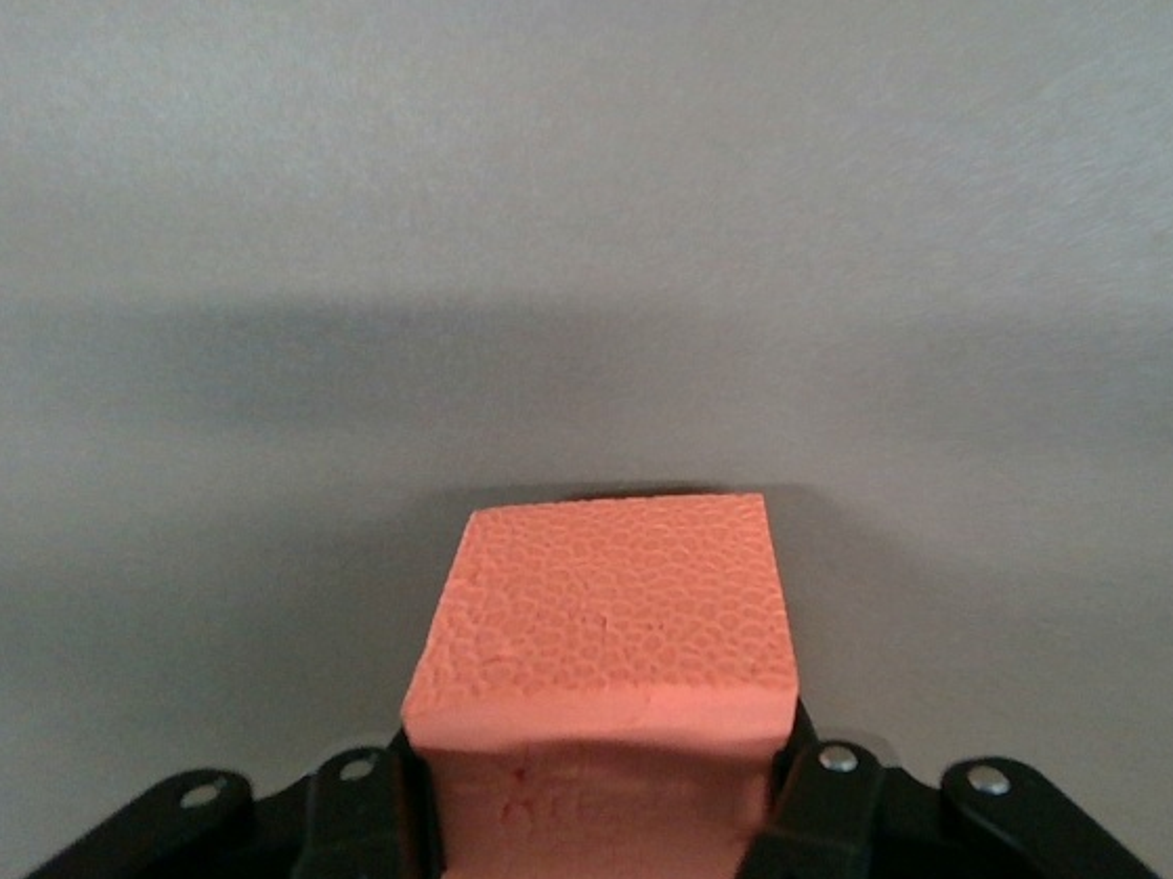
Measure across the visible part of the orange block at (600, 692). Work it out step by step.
True size ≈ 5.5 cm
Opposite edges: (408, 692), (796, 692)
Apparent size = 796 − 408 = 388 px
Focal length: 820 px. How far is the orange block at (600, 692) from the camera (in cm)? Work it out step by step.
Depth = focal length × true size / apparent size = 820 × 5.5 / 388 = 11.6 cm
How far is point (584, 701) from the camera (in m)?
0.111
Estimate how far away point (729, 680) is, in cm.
11.3
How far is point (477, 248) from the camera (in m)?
0.179
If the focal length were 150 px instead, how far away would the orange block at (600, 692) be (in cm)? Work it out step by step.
Depth = focal length × true size / apparent size = 150 × 5.5 / 388 = 2.1 cm
